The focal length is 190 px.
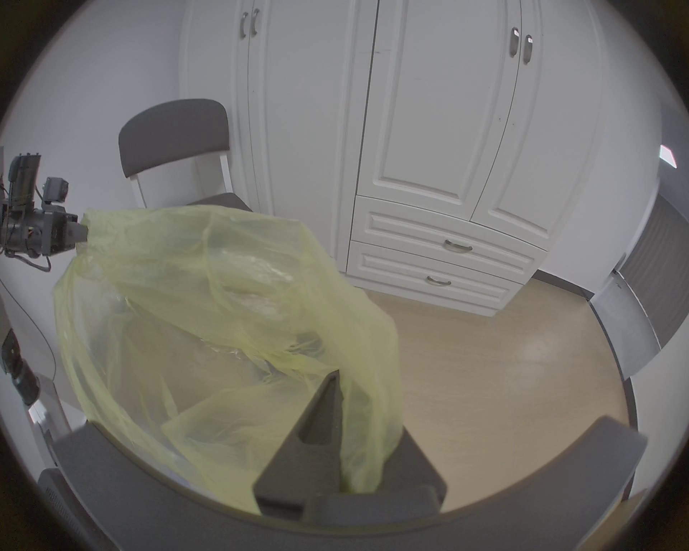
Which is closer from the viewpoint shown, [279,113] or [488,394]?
[279,113]

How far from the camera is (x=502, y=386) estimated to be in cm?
54.7

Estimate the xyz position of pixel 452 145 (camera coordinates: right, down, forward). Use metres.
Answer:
(0.306, -0.370, 0.414)

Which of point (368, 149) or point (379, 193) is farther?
point (379, 193)

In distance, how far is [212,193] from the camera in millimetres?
712

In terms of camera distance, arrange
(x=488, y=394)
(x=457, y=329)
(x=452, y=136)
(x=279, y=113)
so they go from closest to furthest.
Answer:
(x=452, y=136)
(x=279, y=113)
(x=488, y=394)
(x=457, y=329)

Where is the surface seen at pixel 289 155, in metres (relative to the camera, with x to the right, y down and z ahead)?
(-0.187, -0.408, 0.548)

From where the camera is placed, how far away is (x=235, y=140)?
533 mm

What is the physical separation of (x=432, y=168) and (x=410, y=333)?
61.4 centimetres

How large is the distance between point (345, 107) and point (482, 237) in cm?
61.2

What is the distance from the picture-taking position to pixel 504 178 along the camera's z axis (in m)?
0.420

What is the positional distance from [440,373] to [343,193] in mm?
740

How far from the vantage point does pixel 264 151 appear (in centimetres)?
55.0

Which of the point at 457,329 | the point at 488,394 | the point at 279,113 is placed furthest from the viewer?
the point at 457,329

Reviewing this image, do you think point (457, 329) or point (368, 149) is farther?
point (457, 329)

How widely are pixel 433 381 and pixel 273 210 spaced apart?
2.971 ft

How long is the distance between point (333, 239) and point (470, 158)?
1.811 feet

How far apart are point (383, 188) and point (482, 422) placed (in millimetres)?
885

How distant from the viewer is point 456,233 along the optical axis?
585 mm

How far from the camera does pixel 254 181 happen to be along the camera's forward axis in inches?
25.19

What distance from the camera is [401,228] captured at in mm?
631

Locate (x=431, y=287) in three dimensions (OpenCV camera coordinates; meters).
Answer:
(0.381, 0.051, 0.774)
